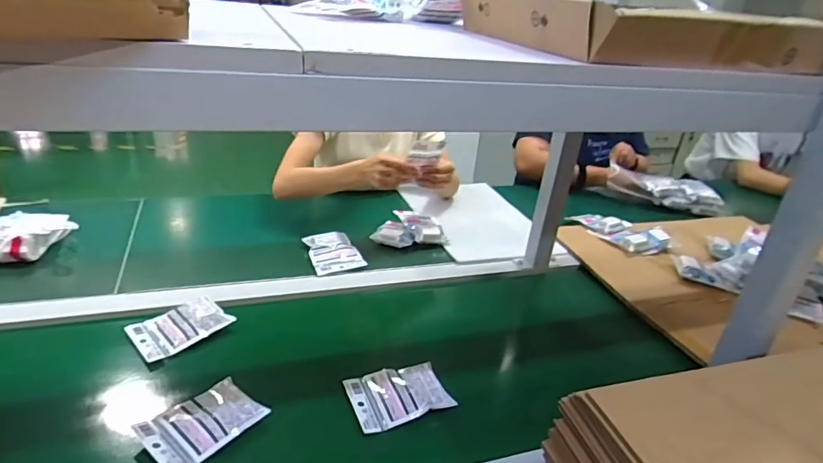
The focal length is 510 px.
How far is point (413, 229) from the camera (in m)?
1.105
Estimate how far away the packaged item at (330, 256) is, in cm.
101.1
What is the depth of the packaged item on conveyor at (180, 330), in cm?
78.0
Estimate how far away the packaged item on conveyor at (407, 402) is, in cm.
70.0
